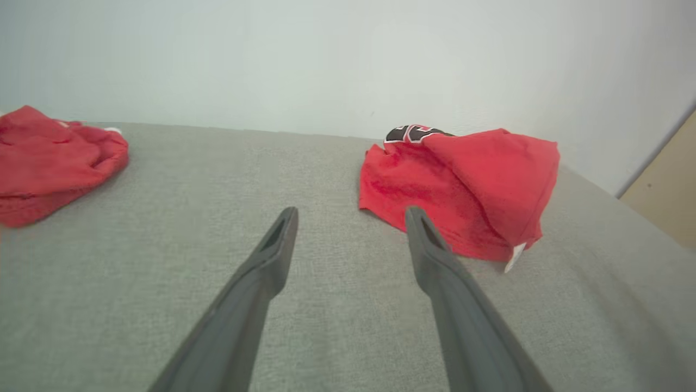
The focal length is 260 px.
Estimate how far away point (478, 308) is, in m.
0.065
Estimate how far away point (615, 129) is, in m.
0.856
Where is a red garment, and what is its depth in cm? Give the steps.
Pixel: (477, 177)
Opposite edges: (364, 162), (544, 207)
Apparent size = √((544 - 364)² + (207 - 162)²) = 186 px
Real size ≈ 18.6 cm
Depth = focal length · real size / apparent size = 260 · 18.6 / 186 = 26.0 cm
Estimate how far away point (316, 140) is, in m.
0.434
